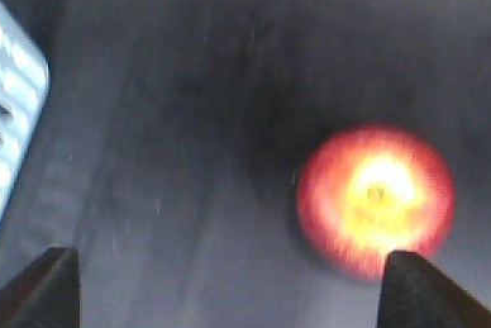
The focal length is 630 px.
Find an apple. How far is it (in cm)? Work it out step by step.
Pixel: (376, 186)
Opposite edges: (303, 231), (446, 165)
Span in the image = √((446 - 303)² + (231 - 165)²) = 157 px
Actual span ≈ 8.1 cm
Distance from the camera = focal length × actual span / span in the image = 630 × 8.1 / 157 = 32.5 cm
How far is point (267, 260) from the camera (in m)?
0.377
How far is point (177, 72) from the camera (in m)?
0.420
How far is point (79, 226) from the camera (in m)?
0.394
